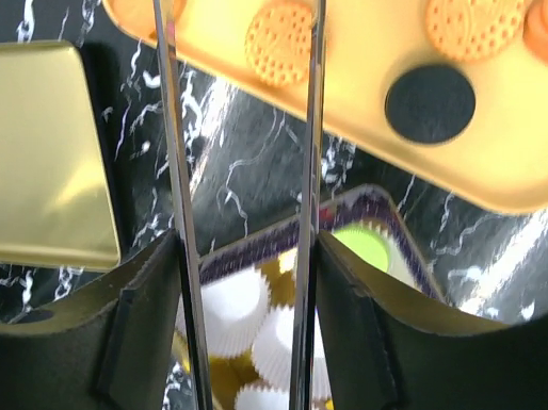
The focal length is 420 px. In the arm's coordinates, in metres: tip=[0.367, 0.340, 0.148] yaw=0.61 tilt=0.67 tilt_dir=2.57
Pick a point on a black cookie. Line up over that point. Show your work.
Black cookie: at (430, 109)
Where the gripper would land: (307, 163)
Offset right in the image ≈ 0.070 m
Offset up in the image ≈ 0.038 m
Image right, in the arm's axes = (cos(yaw), sin(yaw)) = (cos(0.61), sin(0.61)) = (0.820, 0.573)
Image up, in the arm's axes = (-sin(yaw), cos(yaw)) = (-0.573, 0.820)
Move = offset right × image right + offset up × image up = 0.070 × (0.820, 0.573) + 0.038 × (-0.573, 0.820) = (0.036, 0.071) m
Goal = tip + move = (0.367, 0.340) + (0.036, 0.071) = (0.403, 0.411) m
Distance to move = √(0.036² + 0.071²) = 0.080 m
Lined up to begin with (within 0.02 m)? 0.080 ≥ 0.02, so no
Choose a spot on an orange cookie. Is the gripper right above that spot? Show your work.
Orange cookie: at (474, 7)
Where the gripper would land: (307, 163)
Offset right in the image ≈ 0.087 m
Offset up in the image ≈ 0.089 m
Image right, in the arm's axes = (cos(yaw), sin(yaw)) = (cos(0.61), sin(0.61)) = (0.820, 0.573)
Image up, in the arm's axes = (-sin(yaw), cos(yaw)) = (-0.573, 0.820)
Move = offset right × image right + offset up × image up = 0.087 × (0.820, 0.573) + 0.089 × (-0.573, 0.820) = (0.020, 0.123) m
Goal = tip + move = (0.367, 0.340) + (0.020, 0.123) = (0.387, 0.463) m
Distance to move = √(0.020² + 0.123²) = 0.125 m
Lined up (within 0.02 m)? 0.125 ≥ 0.02, so no
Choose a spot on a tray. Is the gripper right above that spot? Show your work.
Tray: at (3, 110)
Where the gripper would land: (307, 163)
Offset right in the image ≈ -0.240 m
Offset up in the image ≈ 0.031 m
Image right, in the arm's axes = (cos(yaw), sin(yaw)) = (cos(0.61), sin(0.61)) = (0.820, 0.573)
Image up, in the arm's axes = (-sin(yaw), cos(yaw)) = (-0.573, 0.820)
Move = offset right × image right + offset up × image up = -0.240 × (0.820, 0.573) + 0.031 × (-0.573, 0.820) = (-0.215, -0.112) m
Goal = tip + move = (0.367, 0.340) + (-0.215, -0.112) = (0.152, 0.228) m
Distance to move = √((-0.215)² + (-0.112)²) = 0.242 m
Lined up (within 0.02 m)? 0.242 ≥ 0.02, so no
